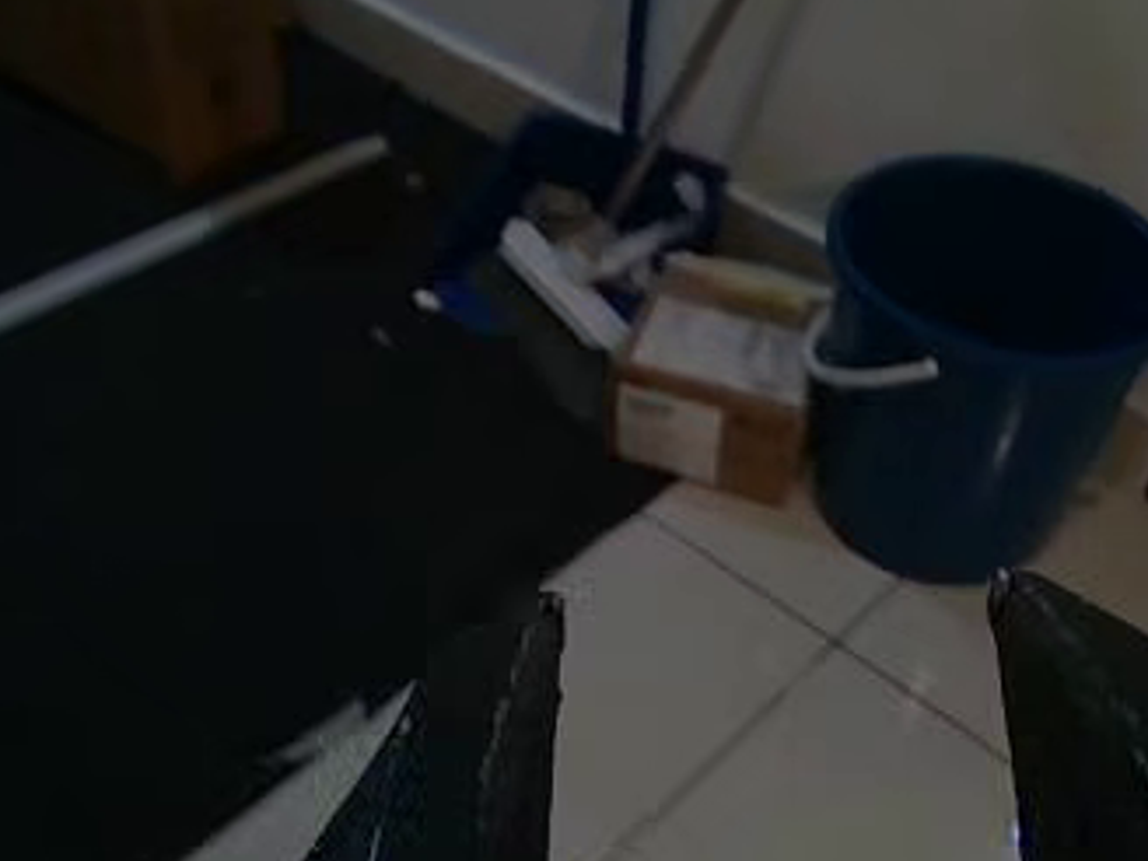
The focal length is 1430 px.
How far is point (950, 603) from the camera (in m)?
1.124
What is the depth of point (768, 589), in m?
1.116
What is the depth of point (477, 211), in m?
1.349
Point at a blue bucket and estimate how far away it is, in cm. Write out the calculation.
Location: (918, 474)
Edge pixels: (837, 279), (1102, 450)
Size in the image = sqrt((1102 - 837)^2 + (450 - 279)^2) = 315 px
Actual size: about 23.4 cm
Depth = focal length * actual size / size in the image = 1430 * 23.4 / 315 = 106.2 cm
